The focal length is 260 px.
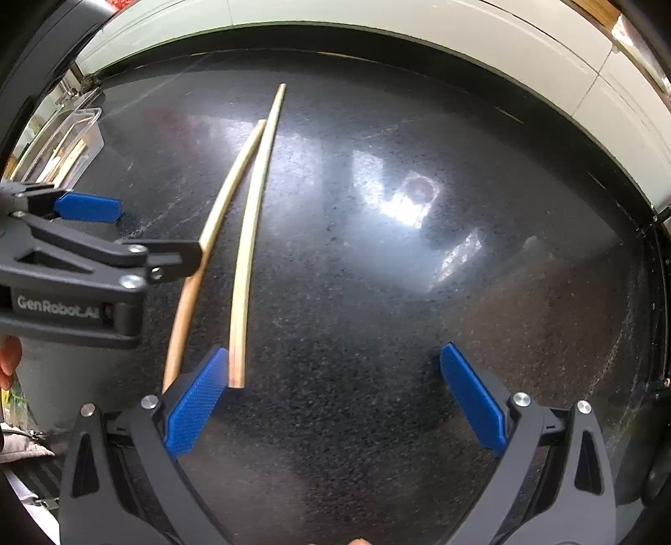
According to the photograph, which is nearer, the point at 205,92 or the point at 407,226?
the point at 407,226

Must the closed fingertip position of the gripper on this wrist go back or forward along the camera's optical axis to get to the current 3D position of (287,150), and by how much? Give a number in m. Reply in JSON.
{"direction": "forward", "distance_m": 0.024}

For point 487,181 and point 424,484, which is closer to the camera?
point 424,484

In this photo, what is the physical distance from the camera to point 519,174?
155 millimetres

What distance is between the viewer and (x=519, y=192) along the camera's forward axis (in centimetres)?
14.8

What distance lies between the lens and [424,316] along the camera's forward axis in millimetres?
119

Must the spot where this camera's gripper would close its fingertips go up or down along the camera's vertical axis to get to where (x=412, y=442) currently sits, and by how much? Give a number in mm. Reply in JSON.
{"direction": "down", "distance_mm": 42}

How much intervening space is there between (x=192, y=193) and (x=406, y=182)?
13.7 centimetres

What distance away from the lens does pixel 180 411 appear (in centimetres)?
6.1

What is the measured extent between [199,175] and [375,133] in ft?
0.41

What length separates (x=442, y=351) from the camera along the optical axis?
109mm

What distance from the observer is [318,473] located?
9.3 centimetres

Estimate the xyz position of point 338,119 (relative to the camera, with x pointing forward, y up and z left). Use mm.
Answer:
(165, 115, 0)

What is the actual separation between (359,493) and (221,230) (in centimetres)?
15.6

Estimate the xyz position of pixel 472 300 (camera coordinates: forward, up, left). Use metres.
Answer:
(0.121, -0.014, -0.071)

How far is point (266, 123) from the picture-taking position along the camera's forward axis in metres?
0.16

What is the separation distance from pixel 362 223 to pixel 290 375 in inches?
3.34

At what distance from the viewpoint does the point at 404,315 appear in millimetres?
119

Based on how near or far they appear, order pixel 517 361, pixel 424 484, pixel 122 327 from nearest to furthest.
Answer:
1. pixel 122 327
2. pixel 424 484
3. pixel 517 361

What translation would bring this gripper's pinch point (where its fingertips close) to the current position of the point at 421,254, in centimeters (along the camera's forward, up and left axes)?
(0.0, 4.7, -4.3)

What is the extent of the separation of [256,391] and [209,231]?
88mm

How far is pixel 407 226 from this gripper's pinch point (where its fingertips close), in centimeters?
7.3

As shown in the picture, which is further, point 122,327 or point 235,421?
point 235,421

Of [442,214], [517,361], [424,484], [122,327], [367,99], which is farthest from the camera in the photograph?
[367,99]

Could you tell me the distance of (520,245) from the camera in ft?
0.44

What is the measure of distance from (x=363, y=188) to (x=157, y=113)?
0.25 m

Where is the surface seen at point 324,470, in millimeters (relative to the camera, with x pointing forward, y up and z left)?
(93, -90, 6)
